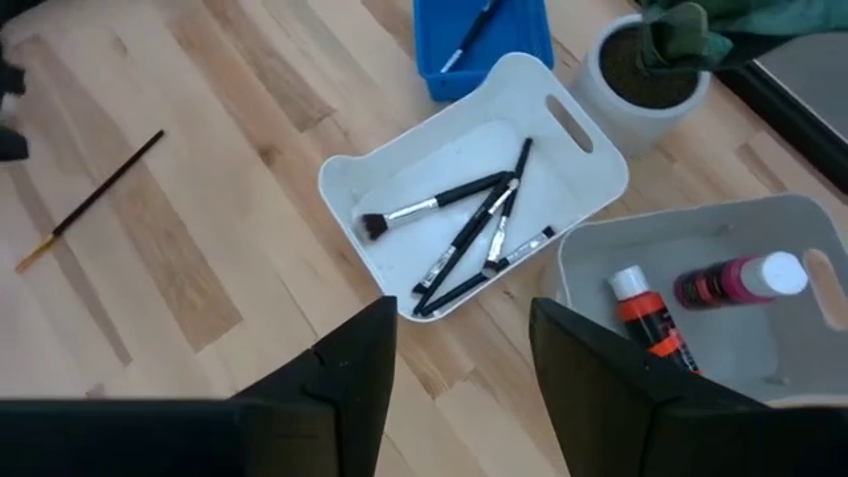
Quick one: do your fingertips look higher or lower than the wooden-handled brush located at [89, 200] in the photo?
Lower
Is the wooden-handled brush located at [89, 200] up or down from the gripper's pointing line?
down
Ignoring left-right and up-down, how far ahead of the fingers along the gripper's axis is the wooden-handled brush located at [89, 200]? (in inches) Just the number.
10.8
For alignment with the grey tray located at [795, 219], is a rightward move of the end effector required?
Yes
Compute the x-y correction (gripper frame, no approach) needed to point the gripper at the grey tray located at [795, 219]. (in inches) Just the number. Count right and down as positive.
(10.3, 1.5)
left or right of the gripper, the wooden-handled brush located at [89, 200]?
left
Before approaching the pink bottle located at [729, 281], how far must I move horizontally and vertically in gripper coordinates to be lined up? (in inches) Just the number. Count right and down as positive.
(7.8, 2.9)
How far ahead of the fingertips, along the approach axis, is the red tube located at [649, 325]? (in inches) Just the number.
7.3
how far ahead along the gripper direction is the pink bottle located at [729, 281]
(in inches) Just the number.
6.6
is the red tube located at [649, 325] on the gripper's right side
Yes
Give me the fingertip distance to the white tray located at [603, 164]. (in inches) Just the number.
10.3
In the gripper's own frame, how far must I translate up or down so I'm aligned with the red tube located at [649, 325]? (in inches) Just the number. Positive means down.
4.6
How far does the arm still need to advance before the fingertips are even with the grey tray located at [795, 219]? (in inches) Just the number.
8.0
